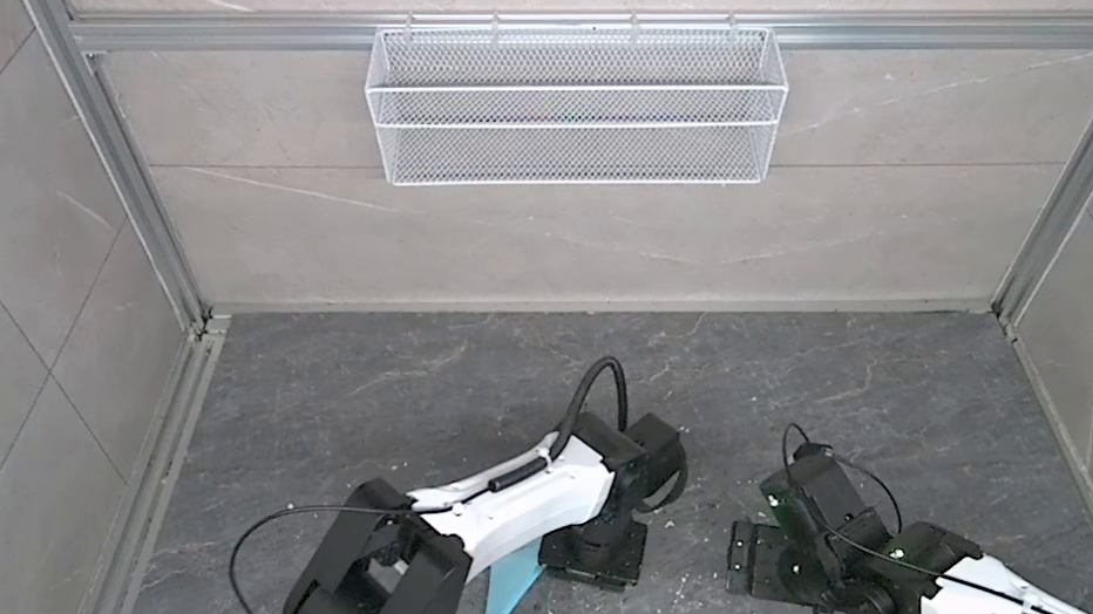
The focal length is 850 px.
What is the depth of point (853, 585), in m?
0.621
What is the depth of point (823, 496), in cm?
66.0
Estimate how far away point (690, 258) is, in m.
1.213
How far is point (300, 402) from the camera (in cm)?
112.8
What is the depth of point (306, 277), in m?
1.230
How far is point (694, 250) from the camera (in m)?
1.201
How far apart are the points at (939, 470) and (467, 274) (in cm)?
68.6
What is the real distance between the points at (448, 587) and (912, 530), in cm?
34.7
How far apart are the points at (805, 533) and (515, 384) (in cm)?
55.1
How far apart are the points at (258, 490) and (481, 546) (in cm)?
56.9
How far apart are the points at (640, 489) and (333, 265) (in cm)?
67.7
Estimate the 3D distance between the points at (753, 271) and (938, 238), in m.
0.254
